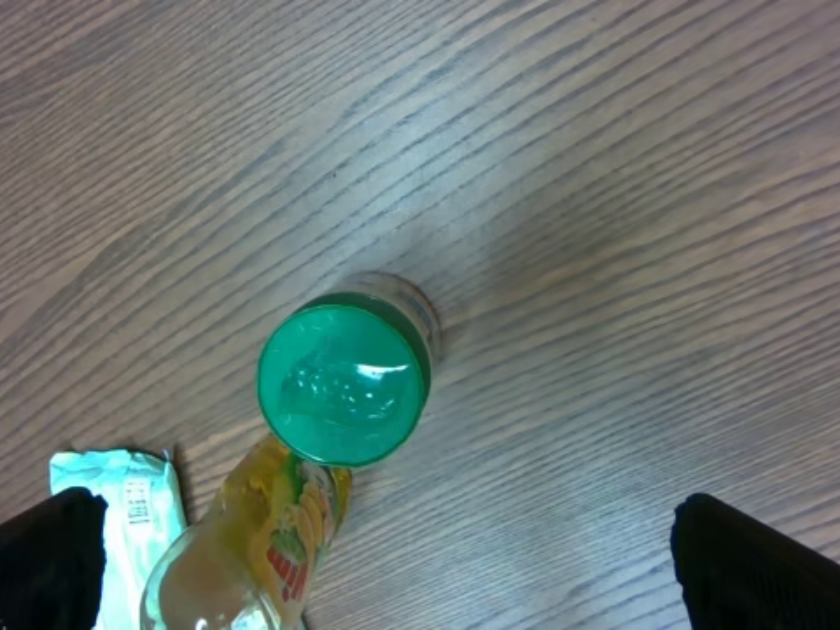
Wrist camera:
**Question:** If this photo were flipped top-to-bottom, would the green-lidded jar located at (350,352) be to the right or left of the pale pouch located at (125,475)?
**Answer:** right

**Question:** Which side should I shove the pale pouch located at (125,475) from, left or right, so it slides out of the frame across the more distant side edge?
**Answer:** left

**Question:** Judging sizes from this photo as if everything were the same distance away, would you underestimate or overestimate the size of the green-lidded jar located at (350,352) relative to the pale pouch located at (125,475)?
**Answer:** overestimate

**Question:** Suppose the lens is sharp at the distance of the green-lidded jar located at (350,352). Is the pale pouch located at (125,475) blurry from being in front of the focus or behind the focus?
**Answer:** behind the focus

